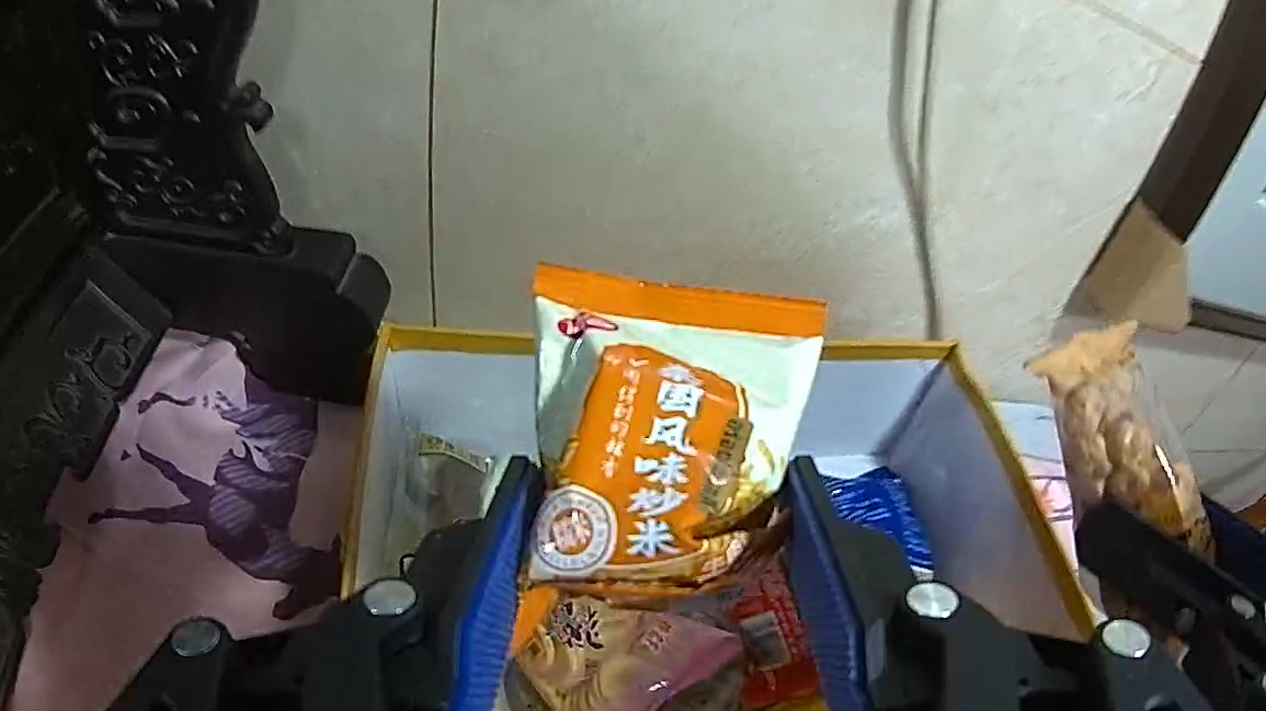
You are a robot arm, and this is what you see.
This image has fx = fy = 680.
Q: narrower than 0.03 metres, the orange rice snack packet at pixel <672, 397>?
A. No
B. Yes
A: A
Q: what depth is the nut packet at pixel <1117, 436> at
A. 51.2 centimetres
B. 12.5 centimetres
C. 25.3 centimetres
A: B
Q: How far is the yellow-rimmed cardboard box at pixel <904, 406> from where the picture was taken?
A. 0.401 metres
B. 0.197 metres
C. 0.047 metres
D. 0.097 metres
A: A
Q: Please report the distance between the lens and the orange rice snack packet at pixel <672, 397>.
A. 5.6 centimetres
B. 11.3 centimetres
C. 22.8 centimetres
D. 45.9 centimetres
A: B
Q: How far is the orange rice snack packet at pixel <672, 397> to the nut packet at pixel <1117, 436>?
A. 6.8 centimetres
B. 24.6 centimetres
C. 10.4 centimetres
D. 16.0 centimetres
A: C
